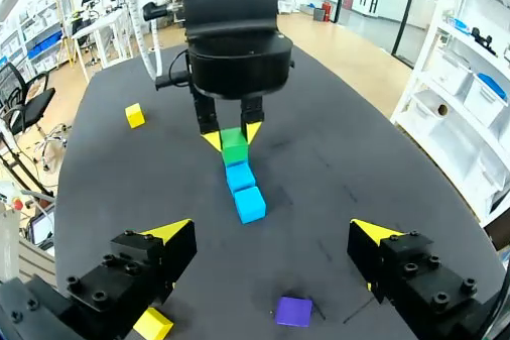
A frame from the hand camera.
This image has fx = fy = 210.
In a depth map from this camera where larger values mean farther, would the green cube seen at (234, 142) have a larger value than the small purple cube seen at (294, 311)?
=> yes
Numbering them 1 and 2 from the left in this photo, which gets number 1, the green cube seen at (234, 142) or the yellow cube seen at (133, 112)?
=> the yellow cube
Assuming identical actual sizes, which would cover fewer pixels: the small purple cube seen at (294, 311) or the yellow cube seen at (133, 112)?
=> the yellow cube
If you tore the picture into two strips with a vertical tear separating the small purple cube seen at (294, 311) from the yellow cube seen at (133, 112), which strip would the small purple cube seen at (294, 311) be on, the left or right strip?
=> right
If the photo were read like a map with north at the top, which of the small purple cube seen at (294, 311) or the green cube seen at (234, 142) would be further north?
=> the green cube
